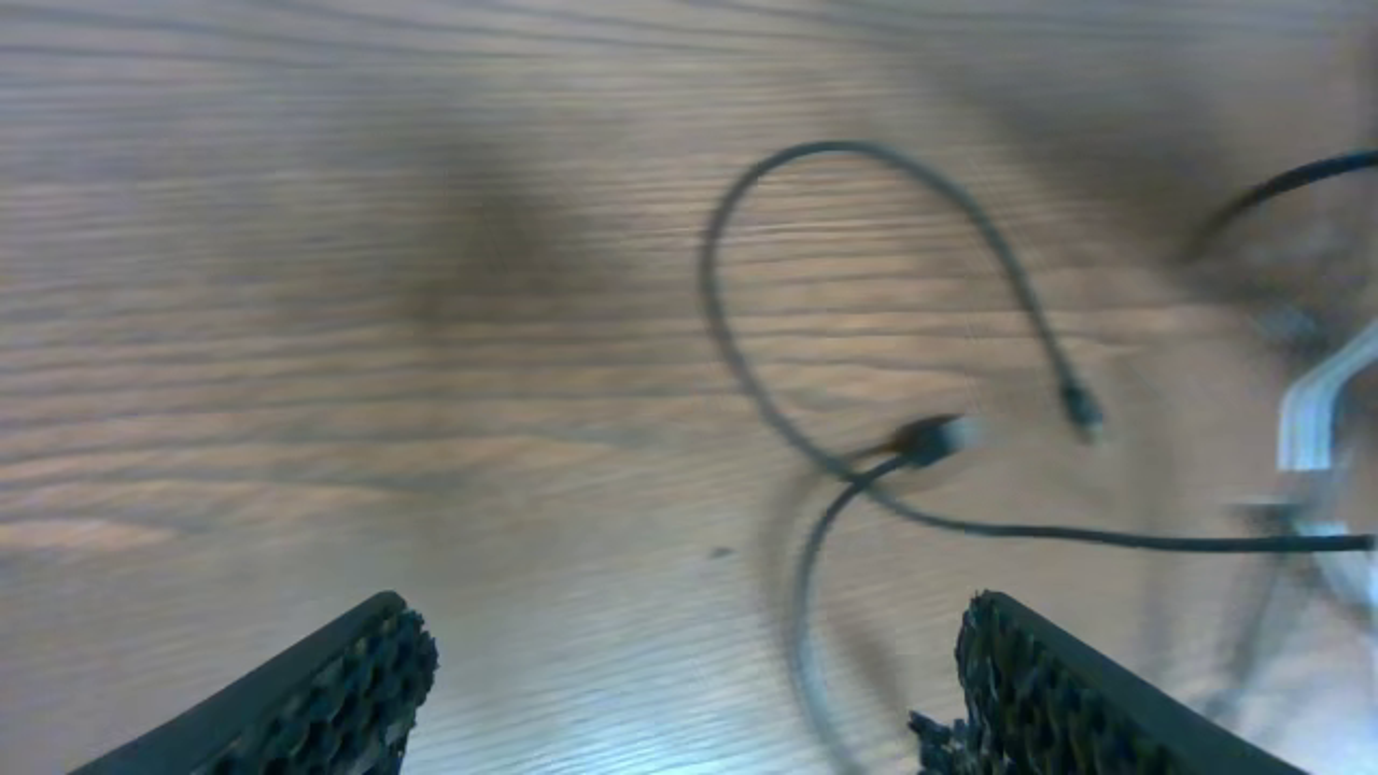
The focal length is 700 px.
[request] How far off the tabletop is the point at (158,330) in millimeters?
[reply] 0
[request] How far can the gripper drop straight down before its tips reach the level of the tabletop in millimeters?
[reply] 188
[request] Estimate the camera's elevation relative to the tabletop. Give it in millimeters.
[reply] 285
